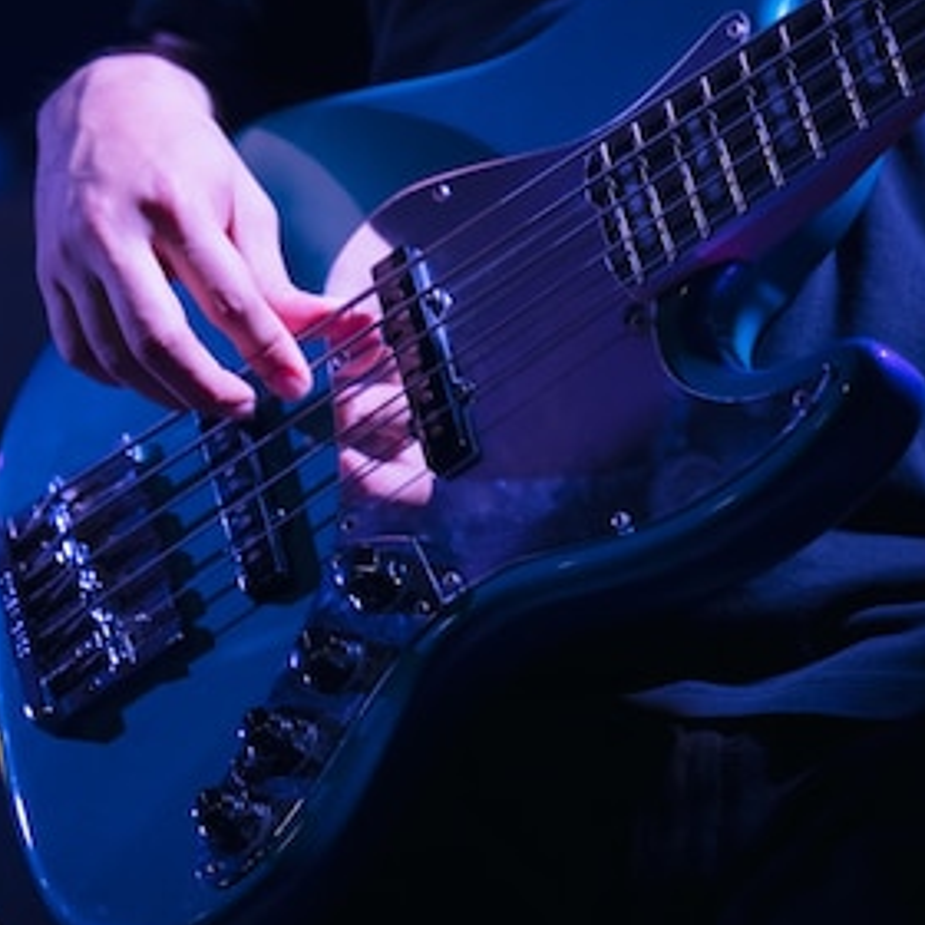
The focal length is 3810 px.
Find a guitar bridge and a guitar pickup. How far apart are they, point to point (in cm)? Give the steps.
Guitar bridge: at (84, 586), depth ≈ 171.2 cm
Guitar pickup: at (424, 358), depth ≈ 161.2 cm
Difference in the image plane ≈ 17.5 cm
Depth difference = 171.2 − 161.2 = 10.0 cm
Distance = √(difference in the image plane² + depth difference²) = √(17.5² + 10.0²) = 20.2 cm
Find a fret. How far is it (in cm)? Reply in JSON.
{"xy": [721, 147], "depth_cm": 152.4}
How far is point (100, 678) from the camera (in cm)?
168.6
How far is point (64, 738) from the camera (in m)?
1.70
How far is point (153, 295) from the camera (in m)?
1.66
